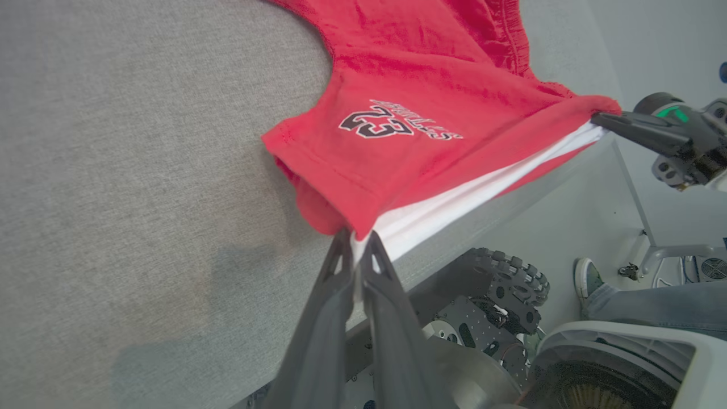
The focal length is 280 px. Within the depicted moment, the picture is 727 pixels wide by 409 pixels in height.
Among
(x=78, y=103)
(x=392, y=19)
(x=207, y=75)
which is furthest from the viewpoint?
(x=392, y=19)

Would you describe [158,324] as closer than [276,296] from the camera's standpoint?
Yes

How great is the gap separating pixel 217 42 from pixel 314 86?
7.2 centimetres

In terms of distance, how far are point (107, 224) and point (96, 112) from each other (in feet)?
0.216

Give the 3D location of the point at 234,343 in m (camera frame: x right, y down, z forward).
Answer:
(-0.081, 0.081, 0.175)

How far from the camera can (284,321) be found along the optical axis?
0.192 metres

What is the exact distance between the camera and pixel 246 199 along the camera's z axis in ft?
0.619

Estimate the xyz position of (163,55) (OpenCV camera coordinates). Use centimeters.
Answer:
(-12.8, -10.4, 17.4)

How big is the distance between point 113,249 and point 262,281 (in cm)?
8.4

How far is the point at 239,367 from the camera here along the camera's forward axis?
0.572 ft

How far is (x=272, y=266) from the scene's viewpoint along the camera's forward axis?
0.193 meters

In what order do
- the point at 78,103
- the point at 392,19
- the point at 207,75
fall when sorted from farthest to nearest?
the point at 392,19, the point at 207,75, the point at 78,103

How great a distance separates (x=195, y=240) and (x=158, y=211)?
27 millimetres

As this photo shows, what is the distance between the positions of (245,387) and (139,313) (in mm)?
78

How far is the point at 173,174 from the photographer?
170 mm

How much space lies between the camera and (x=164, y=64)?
0.174 meters

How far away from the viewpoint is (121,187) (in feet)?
0.514

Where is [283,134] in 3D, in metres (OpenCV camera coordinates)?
(-0.052, -0.054, 0.185)

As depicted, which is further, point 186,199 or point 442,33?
point 442,33

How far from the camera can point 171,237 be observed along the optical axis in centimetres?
16.6

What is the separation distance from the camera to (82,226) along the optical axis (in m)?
0.147

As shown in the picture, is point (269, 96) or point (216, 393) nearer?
point (216, 393)

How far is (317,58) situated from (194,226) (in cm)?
15.9
